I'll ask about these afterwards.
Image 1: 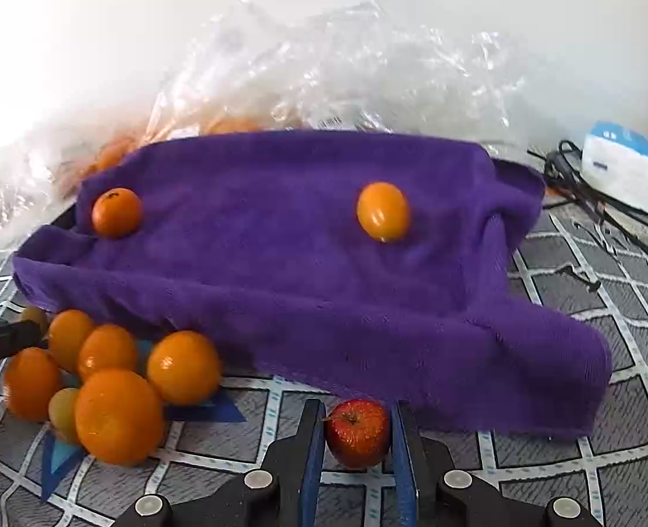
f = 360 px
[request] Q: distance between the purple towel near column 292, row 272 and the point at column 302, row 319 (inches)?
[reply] 2.7
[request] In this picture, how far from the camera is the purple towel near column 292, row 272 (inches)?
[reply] 7.7
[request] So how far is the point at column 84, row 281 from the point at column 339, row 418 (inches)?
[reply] 6.2
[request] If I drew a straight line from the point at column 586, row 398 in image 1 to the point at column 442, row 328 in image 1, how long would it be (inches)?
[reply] 2.7
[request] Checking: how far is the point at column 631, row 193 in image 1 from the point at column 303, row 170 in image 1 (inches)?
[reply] 12.4
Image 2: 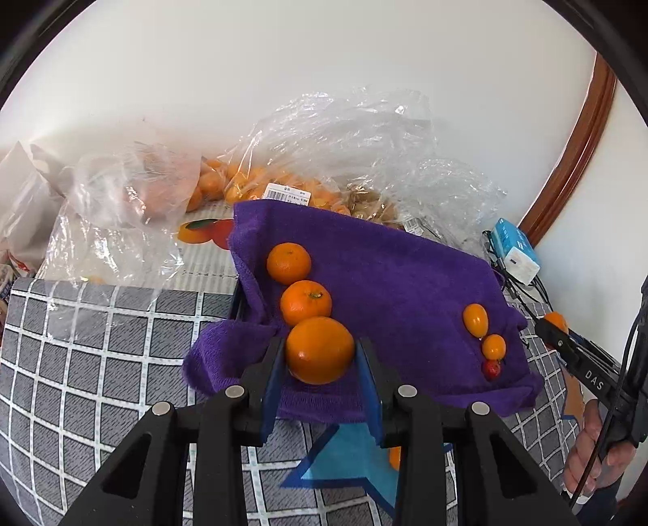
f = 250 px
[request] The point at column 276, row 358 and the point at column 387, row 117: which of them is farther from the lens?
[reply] point at column 387, row 117
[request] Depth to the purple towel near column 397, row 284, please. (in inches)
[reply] 11.0
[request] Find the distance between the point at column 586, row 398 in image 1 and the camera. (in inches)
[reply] 4.1
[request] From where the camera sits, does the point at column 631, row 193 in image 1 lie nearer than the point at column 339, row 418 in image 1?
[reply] Nope.
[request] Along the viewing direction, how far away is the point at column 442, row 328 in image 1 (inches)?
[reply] 4.6
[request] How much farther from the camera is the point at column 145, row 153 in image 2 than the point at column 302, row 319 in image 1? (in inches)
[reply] 3.2
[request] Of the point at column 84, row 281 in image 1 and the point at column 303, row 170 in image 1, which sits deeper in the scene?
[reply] point at column 303, row 170 in image 1
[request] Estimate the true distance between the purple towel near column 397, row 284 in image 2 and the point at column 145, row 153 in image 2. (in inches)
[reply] 13.4
